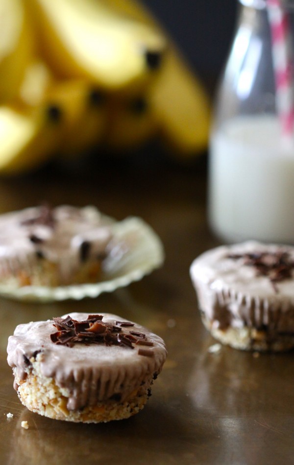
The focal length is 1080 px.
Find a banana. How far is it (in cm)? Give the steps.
Pixel: (181, 107)
Endpoints: (169, 50), (190, 155)
Apparent size = √((190 - 169)² + (155 - 50)²) = 107 px
Real size ≈ 8.3 cm
Depth = focal length × real size / apparent size = 1080 × 8.3 / 107 = 83.8 cm
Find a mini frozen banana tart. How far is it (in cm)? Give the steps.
Pixel: (85, 366)
Endpoints: (9, 363), (161, 367)
Apparent size = √((161 - 9)² + (367 - 363)²) = 152 px
Real size ≈ 6.5 cm
Depth = focal length × real size / apparent size = 1080 × 6.5 / 152 = 46.2 cm
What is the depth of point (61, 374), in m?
0.45
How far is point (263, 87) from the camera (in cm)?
69.0
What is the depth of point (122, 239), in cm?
66.2
